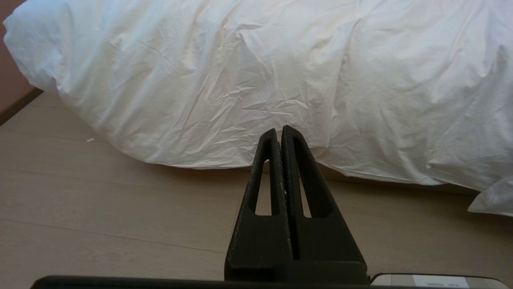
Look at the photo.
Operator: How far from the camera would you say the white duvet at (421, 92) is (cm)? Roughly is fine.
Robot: 55 cm.
